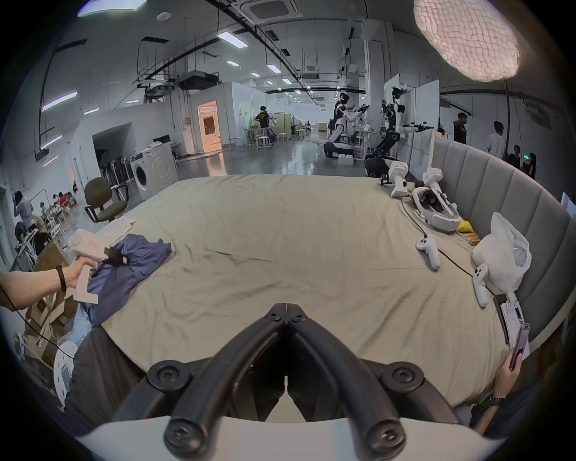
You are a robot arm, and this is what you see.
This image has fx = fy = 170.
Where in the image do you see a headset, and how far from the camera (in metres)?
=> (434, 208), 0.61 m
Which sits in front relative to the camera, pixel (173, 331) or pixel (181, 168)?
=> Pixel (173, 331)
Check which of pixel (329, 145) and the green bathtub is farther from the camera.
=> No green bathtub visible
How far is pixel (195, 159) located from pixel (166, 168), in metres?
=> Roughly 3.72 m
